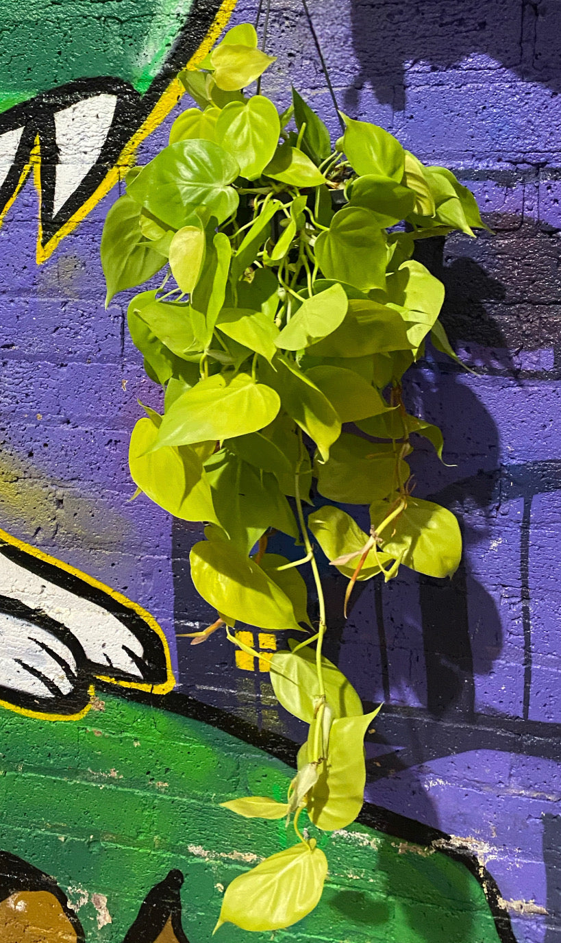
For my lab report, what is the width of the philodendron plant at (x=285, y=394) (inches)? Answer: 10.3
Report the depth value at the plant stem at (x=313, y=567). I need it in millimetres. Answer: 681
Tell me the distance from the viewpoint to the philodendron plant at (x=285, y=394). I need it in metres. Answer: 0.617
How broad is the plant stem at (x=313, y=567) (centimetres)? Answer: 0.5
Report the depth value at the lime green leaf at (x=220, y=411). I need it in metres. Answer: 0.583
